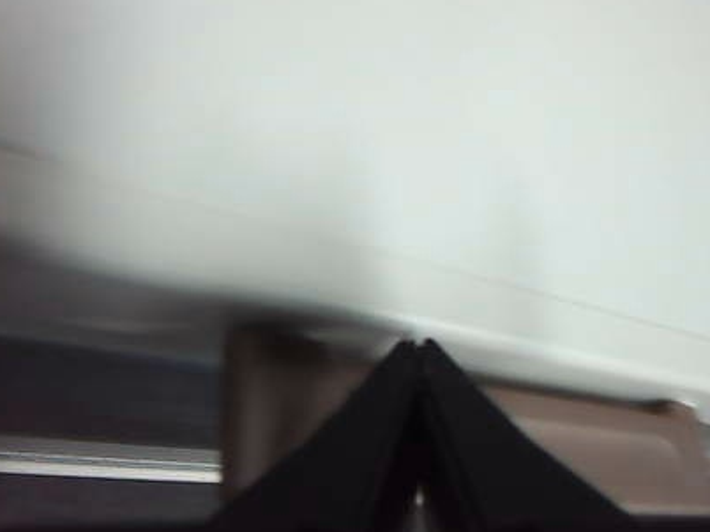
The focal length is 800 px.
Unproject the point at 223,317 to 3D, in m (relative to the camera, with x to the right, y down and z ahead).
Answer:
(-0.022, 0.008, 0.136)

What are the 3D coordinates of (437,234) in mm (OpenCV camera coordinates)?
(16, -6, 160)

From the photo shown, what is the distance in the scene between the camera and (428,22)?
183 millimetres

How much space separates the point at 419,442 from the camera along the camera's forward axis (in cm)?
11.4

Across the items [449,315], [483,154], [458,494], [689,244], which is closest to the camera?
[458,494]

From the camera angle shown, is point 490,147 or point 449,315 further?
point 490,147

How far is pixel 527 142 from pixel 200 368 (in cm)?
9.2

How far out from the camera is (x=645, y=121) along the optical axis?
23.0cm

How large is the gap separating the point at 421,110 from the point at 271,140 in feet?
0.137

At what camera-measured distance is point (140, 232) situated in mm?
121

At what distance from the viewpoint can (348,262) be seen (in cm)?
14.3

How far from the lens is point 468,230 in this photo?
0.166 metres

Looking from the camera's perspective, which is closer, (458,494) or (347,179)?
(458,494)

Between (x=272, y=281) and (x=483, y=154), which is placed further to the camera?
(x=483, y=154)

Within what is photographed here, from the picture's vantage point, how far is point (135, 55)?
0.428 ft

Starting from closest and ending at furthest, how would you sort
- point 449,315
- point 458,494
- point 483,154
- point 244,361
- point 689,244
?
point 458,494 < point 244,361 < point 449,315 < point 483,154 < point 689,244

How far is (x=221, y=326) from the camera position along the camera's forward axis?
139 mm

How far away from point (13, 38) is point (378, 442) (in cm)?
7.8

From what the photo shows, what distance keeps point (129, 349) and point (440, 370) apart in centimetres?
6.0

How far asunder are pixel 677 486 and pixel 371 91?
0.118 meters

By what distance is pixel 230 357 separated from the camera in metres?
0.134

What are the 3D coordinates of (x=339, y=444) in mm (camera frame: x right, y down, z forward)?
(-2, 21, 97)

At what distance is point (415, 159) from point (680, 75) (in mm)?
138
